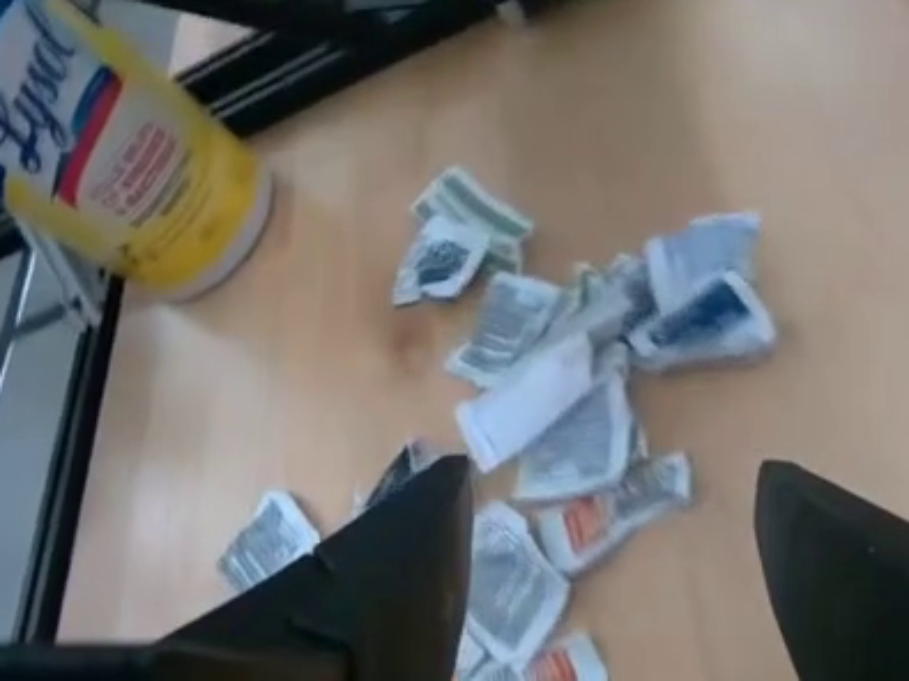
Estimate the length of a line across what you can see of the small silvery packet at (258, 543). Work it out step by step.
Physical size ≈ 4.6 cm
Opposite edges: (220, 571), (303, 512)
Size in pixels = √((303 - 220)² + (571 - 512)²) = 102 px
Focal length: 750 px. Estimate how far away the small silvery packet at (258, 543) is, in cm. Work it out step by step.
Depth = focal length × physical size / size in pixels = 750 × 4.6 / 102 = 33.8 cm
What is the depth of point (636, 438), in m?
0.274
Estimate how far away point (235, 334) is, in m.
0.411
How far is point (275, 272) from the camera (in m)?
0.420
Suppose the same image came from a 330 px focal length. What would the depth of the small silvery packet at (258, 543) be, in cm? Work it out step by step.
Depth = focal length × physical size / size in pixels = 330 × 4.6 / 102 = 14.9 cm
